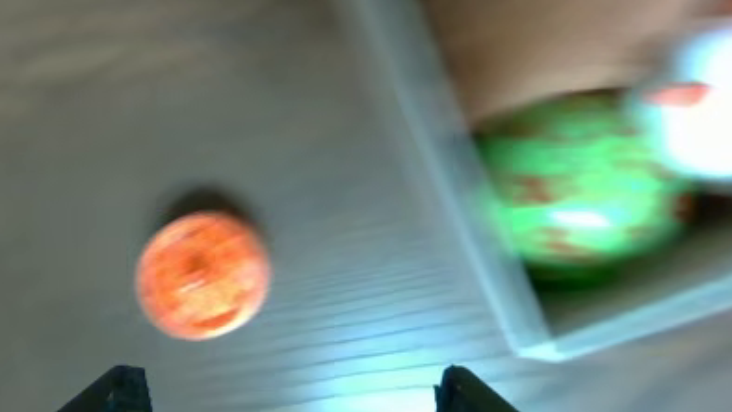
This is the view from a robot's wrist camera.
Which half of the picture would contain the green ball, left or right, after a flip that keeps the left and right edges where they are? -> right
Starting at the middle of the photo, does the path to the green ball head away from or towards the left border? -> away from
